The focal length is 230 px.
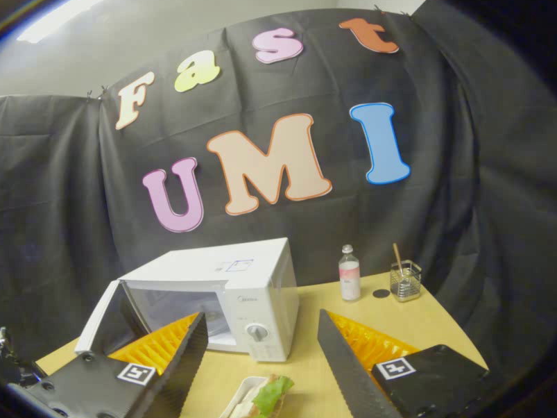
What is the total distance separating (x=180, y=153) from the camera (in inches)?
30.32

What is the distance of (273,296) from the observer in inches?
14.44

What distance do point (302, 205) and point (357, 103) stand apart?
44.3cm

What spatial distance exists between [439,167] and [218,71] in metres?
0.913

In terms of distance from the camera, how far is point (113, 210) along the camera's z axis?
0.888m

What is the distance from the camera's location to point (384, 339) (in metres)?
0.090

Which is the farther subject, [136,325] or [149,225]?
[149,225]

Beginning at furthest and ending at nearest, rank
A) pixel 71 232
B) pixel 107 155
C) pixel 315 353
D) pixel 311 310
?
pixel 107 155, pixel 71 232, pixel 311 310, pixel 315 353

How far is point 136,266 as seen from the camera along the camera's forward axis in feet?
2.963

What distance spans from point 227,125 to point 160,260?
560 mm

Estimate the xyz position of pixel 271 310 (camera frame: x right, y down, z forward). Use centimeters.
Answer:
(-0.9, 19.7, 34.9)

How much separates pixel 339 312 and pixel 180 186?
73.5cm

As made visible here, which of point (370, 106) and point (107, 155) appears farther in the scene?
point (107, 155)

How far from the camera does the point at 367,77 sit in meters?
0.616

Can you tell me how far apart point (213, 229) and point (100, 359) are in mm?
757

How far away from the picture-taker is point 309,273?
0.752 m

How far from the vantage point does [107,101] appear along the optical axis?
2.714 ft

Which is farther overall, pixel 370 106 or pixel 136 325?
pixel 370 106

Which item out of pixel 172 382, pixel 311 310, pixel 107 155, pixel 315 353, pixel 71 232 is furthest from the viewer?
pixel 107 155

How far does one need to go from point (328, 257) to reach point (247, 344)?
0.450 m

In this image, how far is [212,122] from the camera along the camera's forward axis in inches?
28.87

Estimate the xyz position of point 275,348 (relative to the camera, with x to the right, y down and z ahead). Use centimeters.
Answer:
(-0.1, 31.1, 36.2)

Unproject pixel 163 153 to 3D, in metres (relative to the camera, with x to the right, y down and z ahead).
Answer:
(-0.455, -0.263, 0.786)
